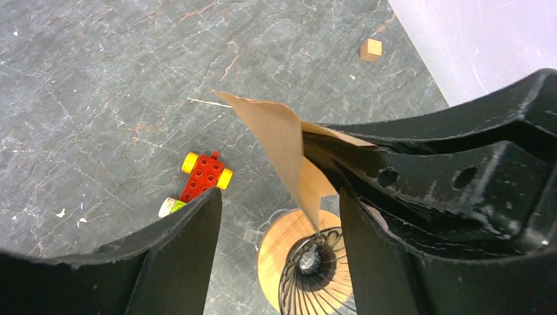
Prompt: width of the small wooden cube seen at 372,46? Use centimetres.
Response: roughly 3.5cm

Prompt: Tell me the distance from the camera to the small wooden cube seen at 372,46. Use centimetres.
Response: It's 46.0cm away.

